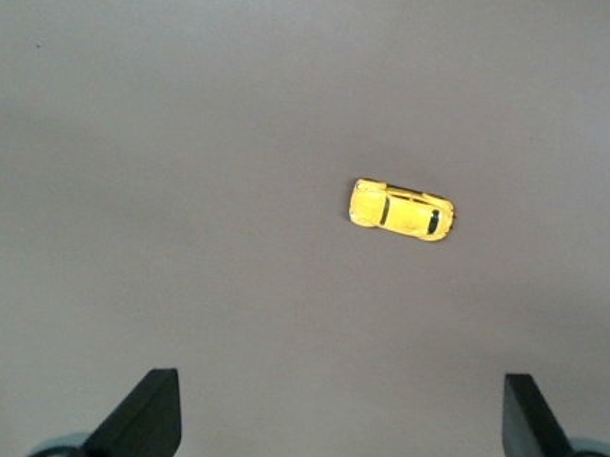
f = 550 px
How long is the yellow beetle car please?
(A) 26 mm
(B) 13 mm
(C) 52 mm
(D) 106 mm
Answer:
D
